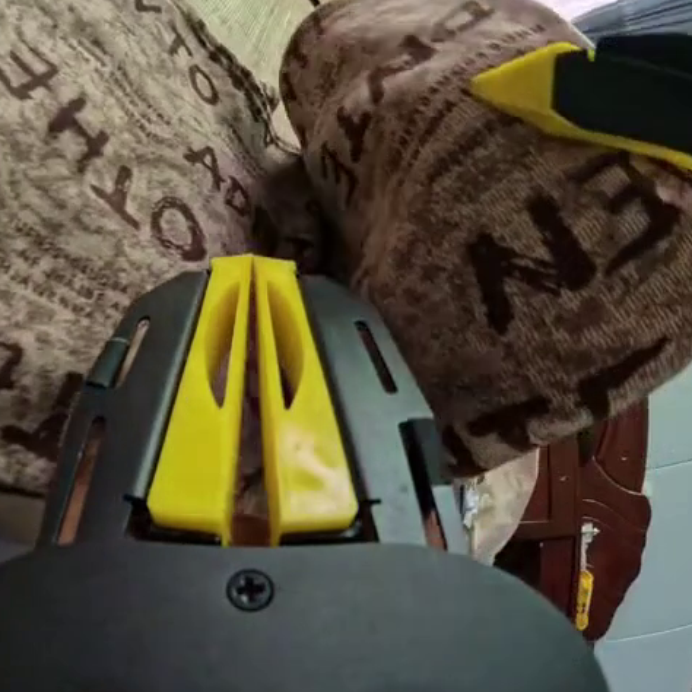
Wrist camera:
The depth offset of pixel (x=118, y=302) relative to pixel (x=178, y=416) is 4.0 in.
The z-distance from the camera to pixel (x=6, y=361) is 4.8 in.
Of the pair pixel (x=98, y=154) and pixel (x=396, y=416), the one farther out is pixel (x=98, y=154).
